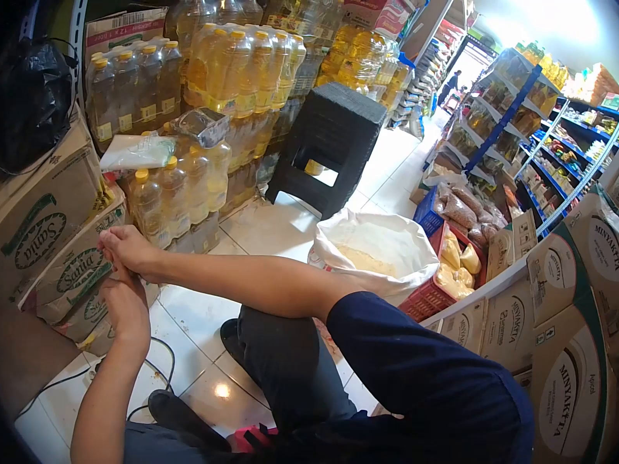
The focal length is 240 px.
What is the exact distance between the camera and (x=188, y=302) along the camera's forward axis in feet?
2.42

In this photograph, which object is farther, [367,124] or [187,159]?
[367,124]

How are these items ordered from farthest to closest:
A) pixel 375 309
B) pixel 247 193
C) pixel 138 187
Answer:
1. pixel 247 193
2. pixel 138 187
3. pixel 375 309

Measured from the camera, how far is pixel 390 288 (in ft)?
1.63

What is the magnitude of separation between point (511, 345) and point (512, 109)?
1866mm

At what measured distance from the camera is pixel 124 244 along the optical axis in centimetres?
26.1

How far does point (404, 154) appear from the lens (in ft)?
6.49

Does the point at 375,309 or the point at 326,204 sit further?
the point at 326,204

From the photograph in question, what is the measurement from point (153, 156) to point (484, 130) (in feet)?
6.97

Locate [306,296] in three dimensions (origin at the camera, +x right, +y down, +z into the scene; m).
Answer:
(-0.005, 0.082, 0.294)

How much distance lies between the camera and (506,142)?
135.4 centimetres

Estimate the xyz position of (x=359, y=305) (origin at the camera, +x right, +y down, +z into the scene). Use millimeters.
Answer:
(58, 86, 264)

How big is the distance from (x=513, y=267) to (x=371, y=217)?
48.5 cm

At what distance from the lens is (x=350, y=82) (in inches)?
38.67

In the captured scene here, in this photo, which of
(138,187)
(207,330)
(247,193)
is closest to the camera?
(138,187)

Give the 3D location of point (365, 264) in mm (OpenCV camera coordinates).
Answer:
(211, 122, 876)

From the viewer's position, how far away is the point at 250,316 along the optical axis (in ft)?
1.04

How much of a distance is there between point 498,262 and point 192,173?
1.19m

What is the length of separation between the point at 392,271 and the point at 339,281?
1.962 ft

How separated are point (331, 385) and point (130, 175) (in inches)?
22.61

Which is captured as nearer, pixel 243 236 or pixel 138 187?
pixel 138 187

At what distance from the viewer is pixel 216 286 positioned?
0.30 m

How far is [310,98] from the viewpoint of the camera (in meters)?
0.74
